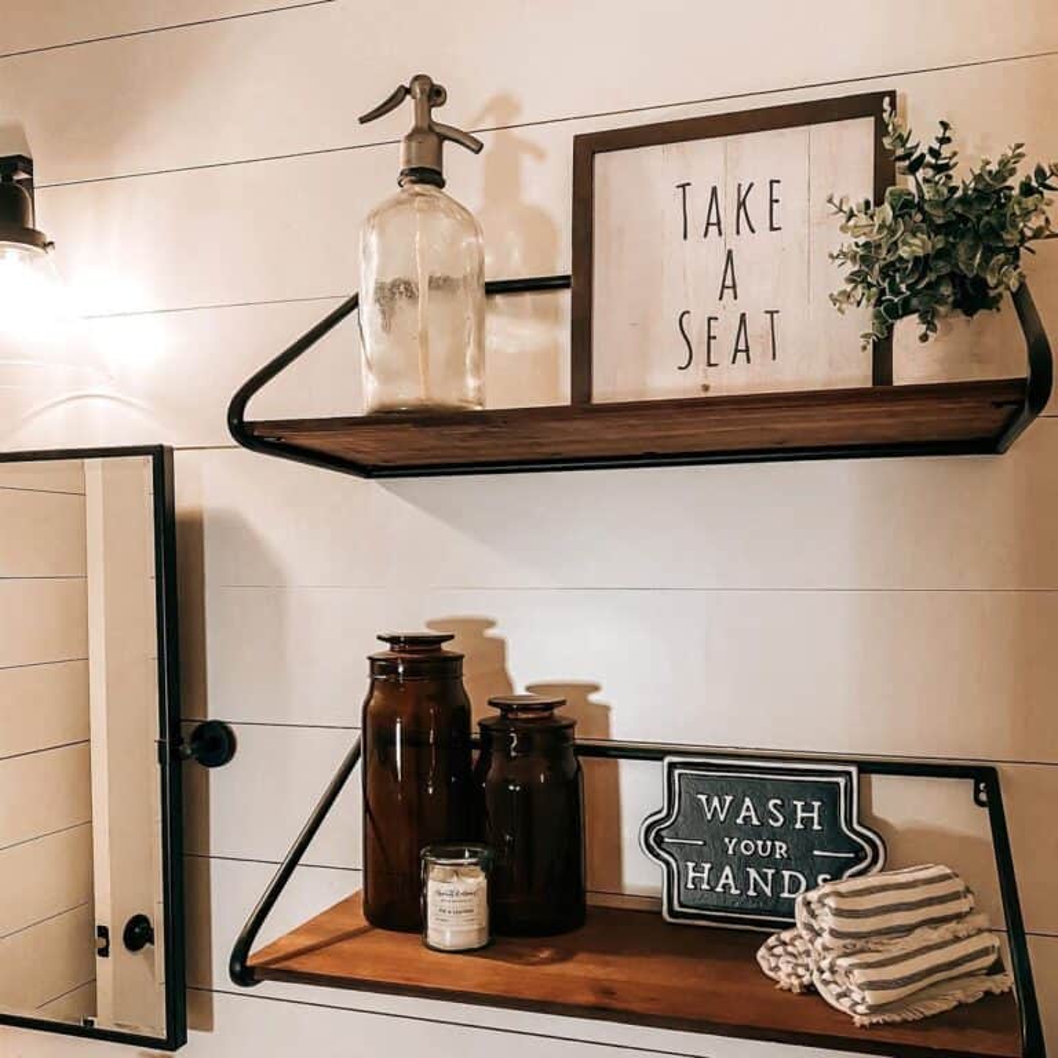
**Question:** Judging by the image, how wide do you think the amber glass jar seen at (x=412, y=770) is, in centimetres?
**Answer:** 9.4

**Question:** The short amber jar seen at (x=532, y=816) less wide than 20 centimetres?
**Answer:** yes

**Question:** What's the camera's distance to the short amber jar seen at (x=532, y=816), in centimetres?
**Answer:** 154.8

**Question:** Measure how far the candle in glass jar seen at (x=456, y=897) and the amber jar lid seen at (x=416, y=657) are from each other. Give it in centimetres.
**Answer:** 21.5

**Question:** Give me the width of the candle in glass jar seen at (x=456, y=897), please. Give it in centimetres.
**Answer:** 5.5

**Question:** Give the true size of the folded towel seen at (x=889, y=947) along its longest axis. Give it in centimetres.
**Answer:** 19.1

